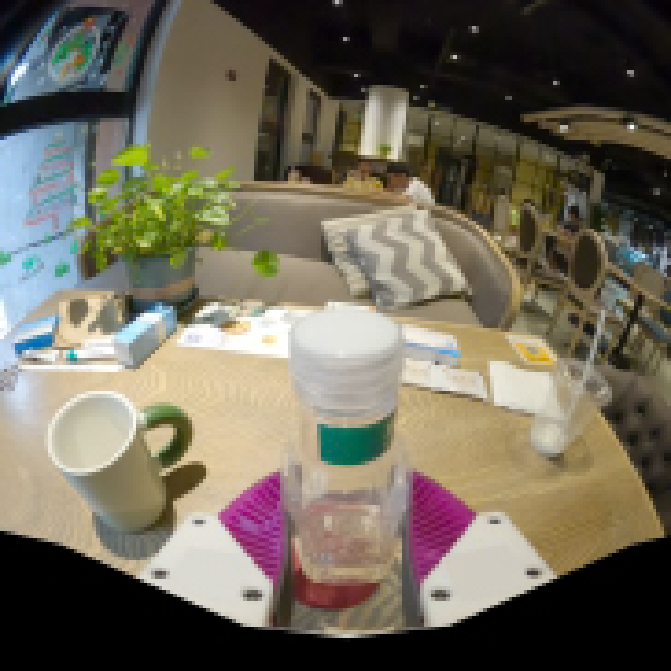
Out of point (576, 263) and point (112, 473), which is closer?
point (112, 473)

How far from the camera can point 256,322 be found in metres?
0.520

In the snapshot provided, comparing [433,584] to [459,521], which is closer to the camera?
[433,584]

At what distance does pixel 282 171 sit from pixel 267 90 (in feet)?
4.248

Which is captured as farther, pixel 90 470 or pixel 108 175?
pixel 108 175

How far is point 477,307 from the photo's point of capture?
1190mm

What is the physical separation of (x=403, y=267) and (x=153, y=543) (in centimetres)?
113.0

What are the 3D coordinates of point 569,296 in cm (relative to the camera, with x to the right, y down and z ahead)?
(189.9, -33.4, 210.3)

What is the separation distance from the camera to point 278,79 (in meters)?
3.207

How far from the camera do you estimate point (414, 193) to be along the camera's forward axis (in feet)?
8.028

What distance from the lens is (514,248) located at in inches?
114.38

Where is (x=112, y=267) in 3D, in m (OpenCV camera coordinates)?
(-0.967, -0.302, 1.121)

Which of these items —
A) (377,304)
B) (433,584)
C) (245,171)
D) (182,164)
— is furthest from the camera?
(245,171)

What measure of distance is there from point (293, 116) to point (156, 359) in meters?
4.672

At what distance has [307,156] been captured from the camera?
512.7 cm

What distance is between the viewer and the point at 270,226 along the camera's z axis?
141.2cm

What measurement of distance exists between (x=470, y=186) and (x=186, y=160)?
5.190 meters

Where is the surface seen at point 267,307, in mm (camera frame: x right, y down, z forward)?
(-122, -50, 569)

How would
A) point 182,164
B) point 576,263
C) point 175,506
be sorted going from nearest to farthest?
point 175,506
point 182,164
point 576,263

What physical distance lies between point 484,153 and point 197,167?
5265mm

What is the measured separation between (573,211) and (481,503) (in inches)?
183.93

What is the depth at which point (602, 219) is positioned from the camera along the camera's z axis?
4242 mm

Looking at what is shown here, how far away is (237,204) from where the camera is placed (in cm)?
138.6
